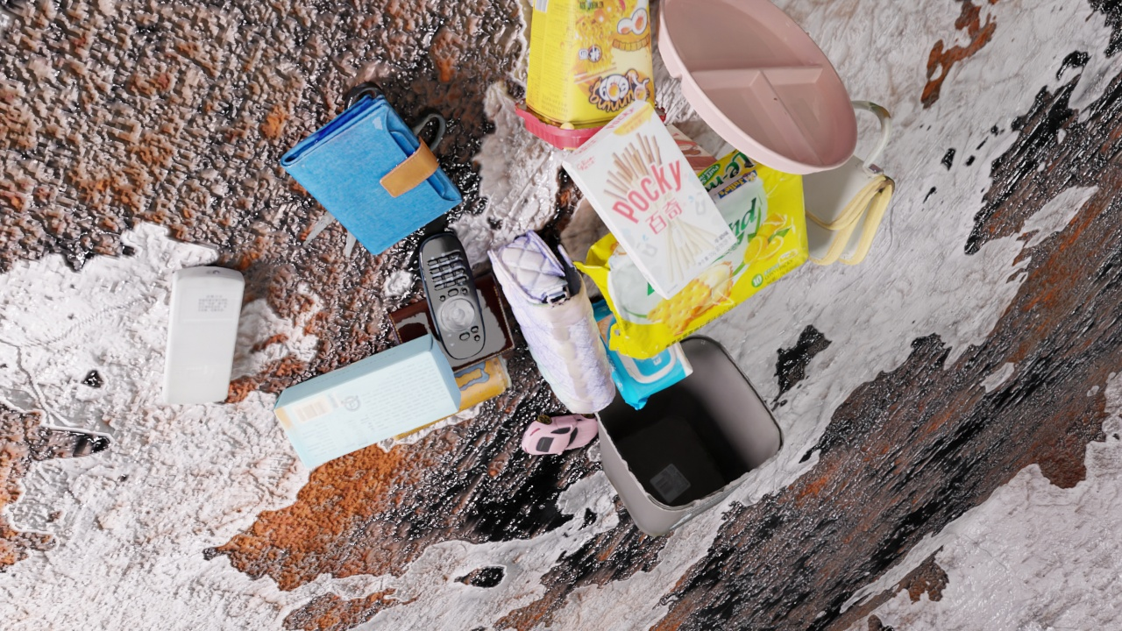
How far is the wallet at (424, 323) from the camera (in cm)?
86.6
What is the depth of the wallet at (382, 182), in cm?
70.3
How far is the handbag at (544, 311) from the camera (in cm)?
86.7
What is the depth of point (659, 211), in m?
0.680
